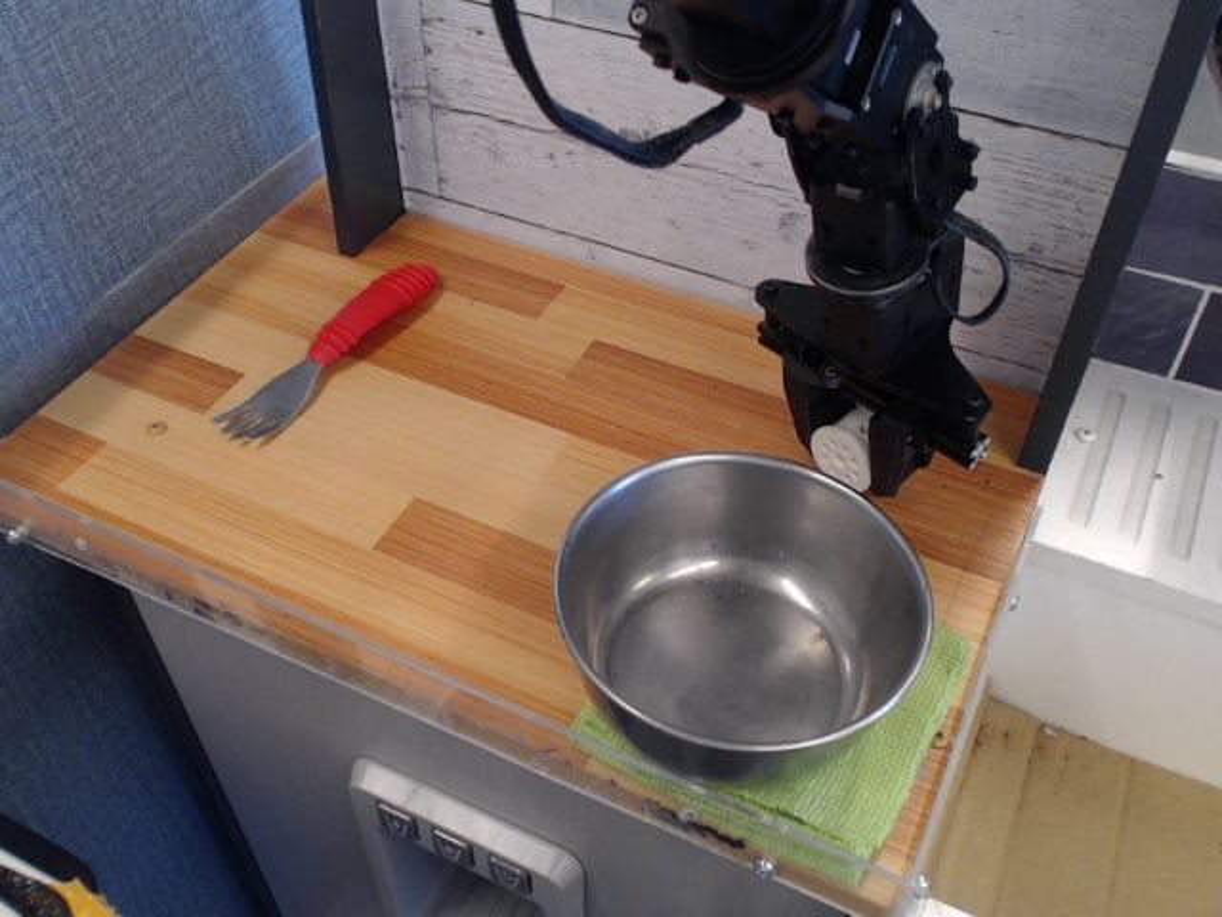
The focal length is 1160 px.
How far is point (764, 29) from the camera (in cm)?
24.7
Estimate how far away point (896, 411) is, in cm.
41.3
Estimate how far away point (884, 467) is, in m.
0.433
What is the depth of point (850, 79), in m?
0.298
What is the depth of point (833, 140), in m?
0.331
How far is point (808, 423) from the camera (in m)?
0.457
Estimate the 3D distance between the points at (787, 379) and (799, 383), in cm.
0.6
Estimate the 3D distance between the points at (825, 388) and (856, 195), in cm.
11.1
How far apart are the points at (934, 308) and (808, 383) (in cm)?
5.5
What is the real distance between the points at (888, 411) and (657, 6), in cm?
20.2
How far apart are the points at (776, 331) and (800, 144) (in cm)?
10.7
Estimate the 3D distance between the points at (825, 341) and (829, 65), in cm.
16.2
